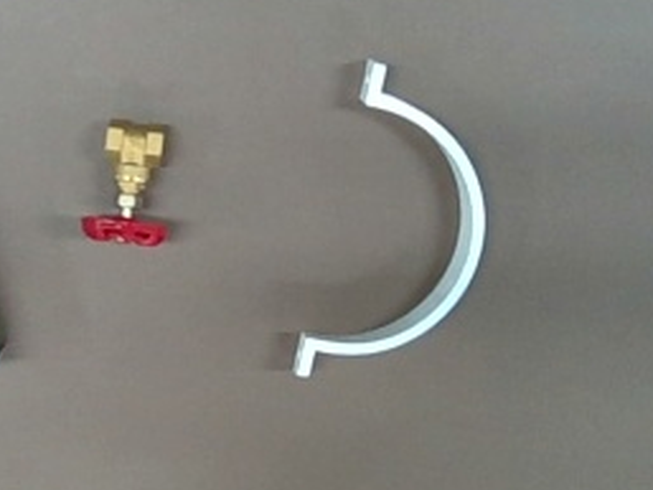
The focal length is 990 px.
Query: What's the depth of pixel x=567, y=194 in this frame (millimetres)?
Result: approximately 645 mm
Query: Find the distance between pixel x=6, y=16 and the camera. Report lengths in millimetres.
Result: approximately 571 mm
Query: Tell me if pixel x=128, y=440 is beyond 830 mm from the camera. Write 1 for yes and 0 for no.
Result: 0
